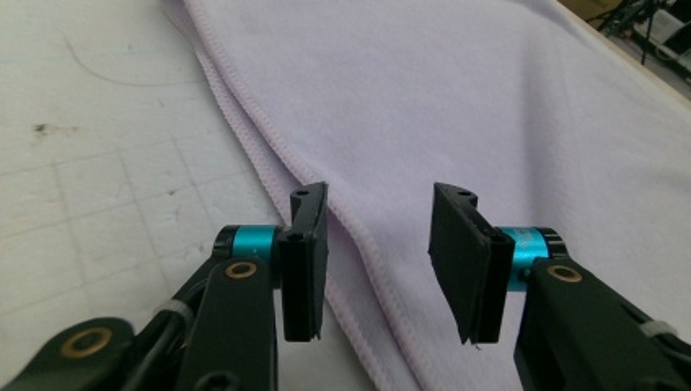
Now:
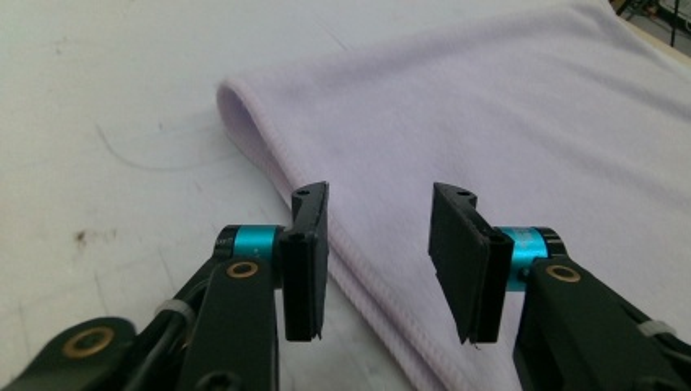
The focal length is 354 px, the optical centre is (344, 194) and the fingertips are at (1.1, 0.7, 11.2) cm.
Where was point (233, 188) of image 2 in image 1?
[194, 108]
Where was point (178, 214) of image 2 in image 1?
[139, 122]
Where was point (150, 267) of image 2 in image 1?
[108, 162]
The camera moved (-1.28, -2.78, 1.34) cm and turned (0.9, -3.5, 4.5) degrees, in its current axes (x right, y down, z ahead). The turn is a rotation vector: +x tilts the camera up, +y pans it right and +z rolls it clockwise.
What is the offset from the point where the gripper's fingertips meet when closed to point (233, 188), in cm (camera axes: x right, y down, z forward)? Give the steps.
Match in image 1: (194, 108)
Lens distortion: small
Corrected for the turn = (194, 108) rotated by (-0.9, 3.5, -4.5) degrees = (213, 127)
Parallax in y = 127 - 188 = -61 px
Pixels from centre = 127 - 194 = -67 px
Depth = (focal length · move down - pixels from centre · move ahead) / parallax = (354 · (-2.78) - (-67) · 1.34) / (-61) = (-984.12 - (-89.78)) / (-61) = -894.34 / (-61) = 14.7 cm
Right of the camera = (x - centre x) · depth / focal length = (233 - 344) · 14.7 / 354 = -4.6 cm
Down from the camera = (y - centre y) · depth / focal length = (188 - 194) · 14.7 / 354 = -0.2 cm
From the fingertips = (right, down, depth) - fingertips = (-4.6, -0.2, 14.7) - (1.1, 0.7, 11.2) = (-5.7, -0.9, 3.5) cm
If I closed now, would that point be between the fingertips? no
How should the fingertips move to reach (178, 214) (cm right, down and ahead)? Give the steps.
Match in image 1: (139, 122)
Lens distortion: small
Corrected for the turn = (139, 122) rotated by (-0.9, 3.5, -4.5) degrees = (163, 145)
Parallax in y = 145 - 214 = -69 px
Pixels from centre = 145 - 194 = -49 px
Depth = (focal length · move down - pixels from centre · move ahead) / parallax = (354 · (-2.78) - (-49) · 1.34) / (-69) = (-984.12 - (-65.66)) / (-69) = -918.46 / (-69) = 13.3 cm
Right of the camera = (x - centre x) · depth / focal length = (178 - 344) · 13.3 / 354 = -6.2 cm
Down from the camera = (y - centre y) · depth / focal length = (214 - 194) · 13.3 / 354 = 0.8 cm
From the fingertips = (right, down, depth) - fingertips = (-6.2, 0.8, 13.3) - (1.1, 0.7, 11.2) = (-7.3, 0.1, 2.1) cm
If I closed now, would that point be between the fingertips? no
